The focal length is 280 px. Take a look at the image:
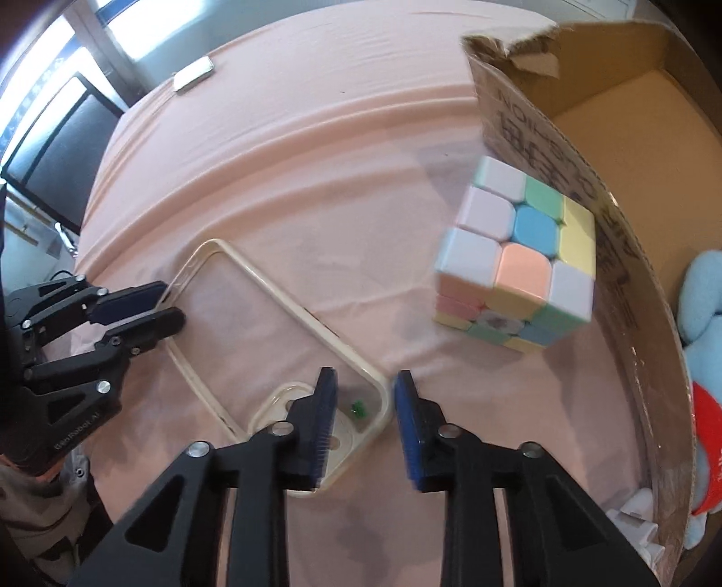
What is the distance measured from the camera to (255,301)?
5.57 inches

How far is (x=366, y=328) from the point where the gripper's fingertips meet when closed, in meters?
0.024

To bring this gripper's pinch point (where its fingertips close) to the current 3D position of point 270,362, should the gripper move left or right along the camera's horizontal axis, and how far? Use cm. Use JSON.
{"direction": "left", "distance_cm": 4.6}

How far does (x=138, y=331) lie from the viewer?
0.364 feet

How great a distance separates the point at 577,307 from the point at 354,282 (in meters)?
0.101

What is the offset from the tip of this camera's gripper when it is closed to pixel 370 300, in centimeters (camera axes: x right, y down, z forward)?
(0.3, -3.7, 0.5)

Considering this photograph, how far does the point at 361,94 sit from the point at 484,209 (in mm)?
180

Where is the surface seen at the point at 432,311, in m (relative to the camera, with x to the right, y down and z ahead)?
(0.033, 0.005, 0.130)

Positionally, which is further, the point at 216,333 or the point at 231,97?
the point at 231,97

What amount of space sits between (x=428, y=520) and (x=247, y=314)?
14.1cm

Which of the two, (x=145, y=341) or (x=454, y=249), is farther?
(x=145, y=341)

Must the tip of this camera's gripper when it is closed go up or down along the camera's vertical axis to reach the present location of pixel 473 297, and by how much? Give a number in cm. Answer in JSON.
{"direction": "up", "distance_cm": 3.8}

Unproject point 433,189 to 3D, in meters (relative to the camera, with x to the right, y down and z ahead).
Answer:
(0.042, -0.064, 0.149)

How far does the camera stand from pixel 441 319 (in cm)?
12.0

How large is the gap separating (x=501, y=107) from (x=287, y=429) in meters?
0.158

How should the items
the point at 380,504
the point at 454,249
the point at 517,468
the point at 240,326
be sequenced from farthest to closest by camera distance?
the point at 240,326, the point at 380,504, the point at 454,249, the point at 517,468

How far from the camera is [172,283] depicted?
0.497ft

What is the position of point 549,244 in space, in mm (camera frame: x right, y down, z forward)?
(62, -19, 76)

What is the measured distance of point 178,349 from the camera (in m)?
0.139

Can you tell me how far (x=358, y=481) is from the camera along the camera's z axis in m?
0.111

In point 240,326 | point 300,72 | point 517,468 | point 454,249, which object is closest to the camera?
point 517,468

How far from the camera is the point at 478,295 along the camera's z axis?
8.3cm

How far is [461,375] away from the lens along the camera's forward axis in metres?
0.119

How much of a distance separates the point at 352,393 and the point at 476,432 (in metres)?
0.061

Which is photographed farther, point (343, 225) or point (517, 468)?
point (343, 225)

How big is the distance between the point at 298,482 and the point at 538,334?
95mm

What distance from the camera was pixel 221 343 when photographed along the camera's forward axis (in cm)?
13.7
